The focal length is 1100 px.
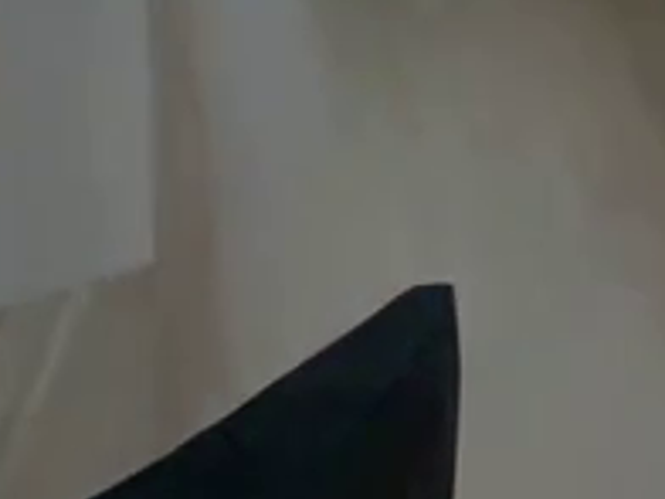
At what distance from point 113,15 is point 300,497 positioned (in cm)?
27.0

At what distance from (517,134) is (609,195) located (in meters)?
0.029

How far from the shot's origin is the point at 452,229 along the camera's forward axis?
236 millimetres

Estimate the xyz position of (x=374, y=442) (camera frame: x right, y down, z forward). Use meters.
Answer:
(0.003, 0.013, 0.077)

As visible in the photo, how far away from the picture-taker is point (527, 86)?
259 millimetres

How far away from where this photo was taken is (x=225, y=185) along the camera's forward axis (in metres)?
0.263

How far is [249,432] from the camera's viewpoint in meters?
0.076

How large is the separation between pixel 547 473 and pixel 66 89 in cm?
17.0

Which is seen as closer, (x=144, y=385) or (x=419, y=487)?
(x=419, y=487)

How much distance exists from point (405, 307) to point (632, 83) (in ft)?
0.559

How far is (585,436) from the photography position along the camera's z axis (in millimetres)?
197

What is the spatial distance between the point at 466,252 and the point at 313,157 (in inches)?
1.92

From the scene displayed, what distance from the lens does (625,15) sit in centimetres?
26.8

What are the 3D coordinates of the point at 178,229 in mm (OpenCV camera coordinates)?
(-32, -5, 257)

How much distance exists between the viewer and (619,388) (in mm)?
201

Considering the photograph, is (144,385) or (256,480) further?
(144,385)

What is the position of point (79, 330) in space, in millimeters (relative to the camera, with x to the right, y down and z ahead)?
(-50, 16, 245)

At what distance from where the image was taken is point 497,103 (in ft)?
0.847

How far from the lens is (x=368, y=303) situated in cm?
23.0

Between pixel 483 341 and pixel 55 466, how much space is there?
0.082 m
